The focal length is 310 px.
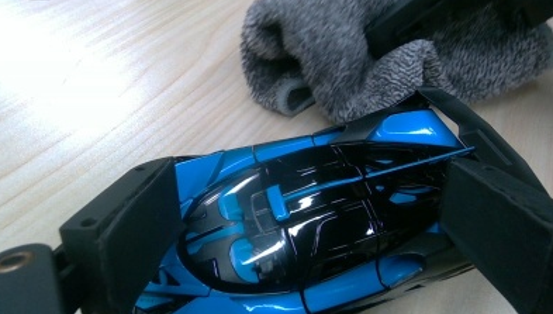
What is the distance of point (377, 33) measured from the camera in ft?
0.49

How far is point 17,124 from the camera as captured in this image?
0.15 meters

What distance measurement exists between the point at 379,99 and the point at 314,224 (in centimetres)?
7.8

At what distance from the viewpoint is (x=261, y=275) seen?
3.47 inches

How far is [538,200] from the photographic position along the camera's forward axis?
63 millimetres

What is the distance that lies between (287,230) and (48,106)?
0.15m

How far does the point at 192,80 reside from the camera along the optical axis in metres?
0.17

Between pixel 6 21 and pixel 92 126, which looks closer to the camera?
pixel 92 126

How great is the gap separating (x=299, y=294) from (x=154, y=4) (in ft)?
0.73

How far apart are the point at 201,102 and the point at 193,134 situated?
23 mm

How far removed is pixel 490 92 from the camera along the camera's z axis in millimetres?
162

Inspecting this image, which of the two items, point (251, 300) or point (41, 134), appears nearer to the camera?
point (251, 300)

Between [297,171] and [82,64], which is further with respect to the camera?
[82,64]

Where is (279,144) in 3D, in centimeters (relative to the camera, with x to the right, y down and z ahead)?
(0.1, -0.5, 11.9)

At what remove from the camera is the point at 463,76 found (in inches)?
6.23

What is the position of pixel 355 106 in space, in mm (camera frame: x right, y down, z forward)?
(38, -24, 145)

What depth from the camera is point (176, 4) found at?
22.3 cm

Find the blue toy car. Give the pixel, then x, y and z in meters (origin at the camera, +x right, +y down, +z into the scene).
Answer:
(313,231), at (0.011, 0.022, 0.089)
